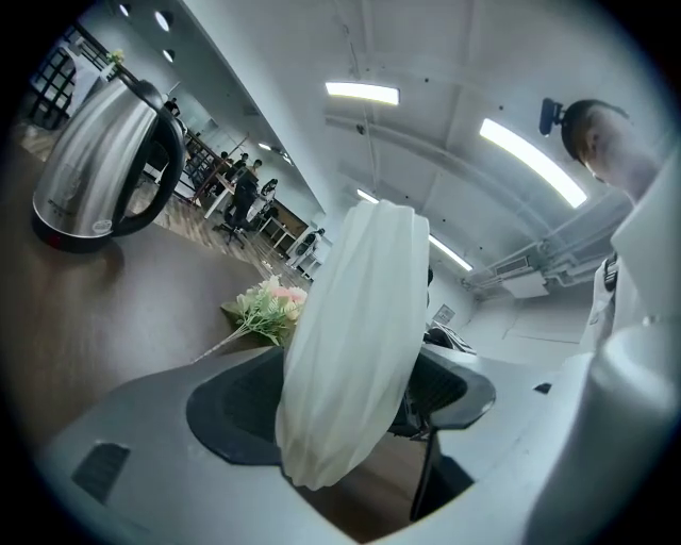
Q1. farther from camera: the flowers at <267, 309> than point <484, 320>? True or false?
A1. False

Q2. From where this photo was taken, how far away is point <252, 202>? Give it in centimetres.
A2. Around 229.1 cm

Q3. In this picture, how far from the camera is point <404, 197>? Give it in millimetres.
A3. Around 3716 mm

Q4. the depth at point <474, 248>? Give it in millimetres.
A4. Around 3222 mm

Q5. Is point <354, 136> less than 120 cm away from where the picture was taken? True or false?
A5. False

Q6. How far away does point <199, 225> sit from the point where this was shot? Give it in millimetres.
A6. Around 1941 mm

